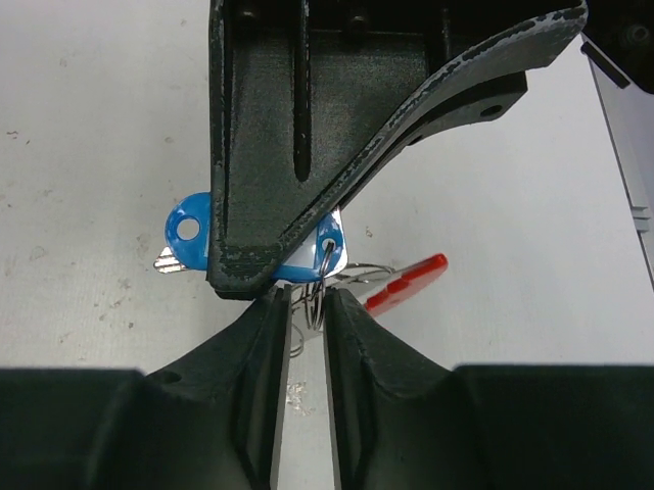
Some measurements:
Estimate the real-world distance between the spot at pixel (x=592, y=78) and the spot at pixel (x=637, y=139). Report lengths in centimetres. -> 8.7 cm
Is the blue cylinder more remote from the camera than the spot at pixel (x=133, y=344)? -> not in this picture
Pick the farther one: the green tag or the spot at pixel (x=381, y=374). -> no green tag in this image
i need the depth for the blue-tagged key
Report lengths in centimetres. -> 11.8 cm
